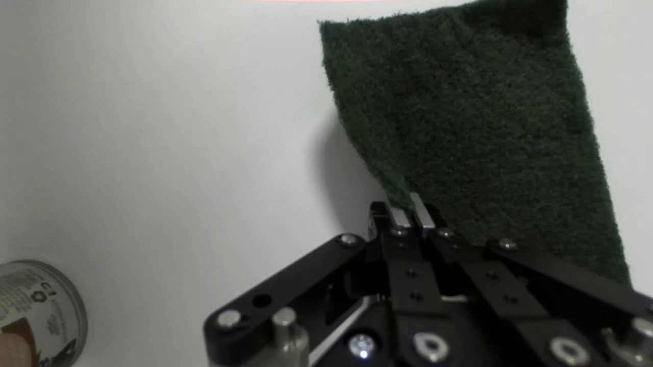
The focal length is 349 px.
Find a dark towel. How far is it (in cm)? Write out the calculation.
Pixel: (500, 117)
Opposite edges: (375, 177), (593, 127)
Span in the image = √((593 - 375)² + (177 - 127)²) = 224 px
True span ≈ 10.2 cm
Depth = focal length × true span / span in the image = 349 × 10.2 / 224 = 15.9 cm
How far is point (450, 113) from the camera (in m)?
0.166
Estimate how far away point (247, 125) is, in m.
0.186
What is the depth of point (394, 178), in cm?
15.5
